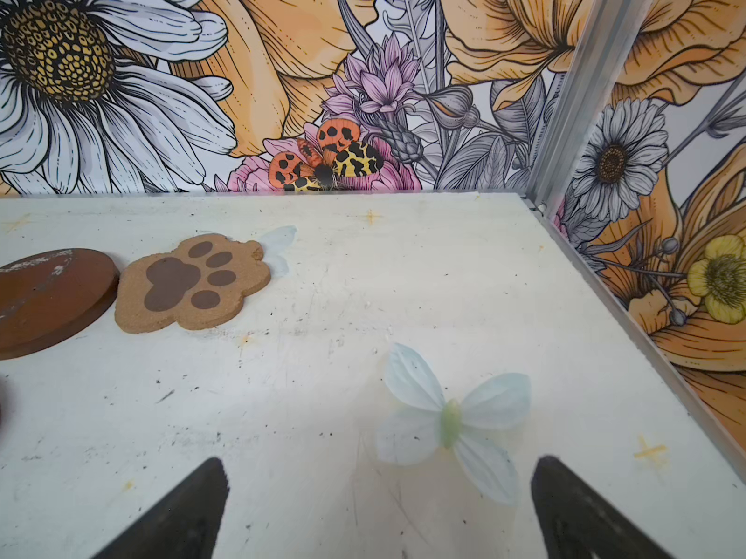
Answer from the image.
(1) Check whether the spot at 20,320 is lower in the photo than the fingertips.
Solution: no
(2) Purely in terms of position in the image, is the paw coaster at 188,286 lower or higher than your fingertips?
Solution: higher
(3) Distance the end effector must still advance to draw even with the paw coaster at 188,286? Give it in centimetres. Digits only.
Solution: 18.6
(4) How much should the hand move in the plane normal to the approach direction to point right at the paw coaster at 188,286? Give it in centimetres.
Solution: left: 16.3, down: 2.8
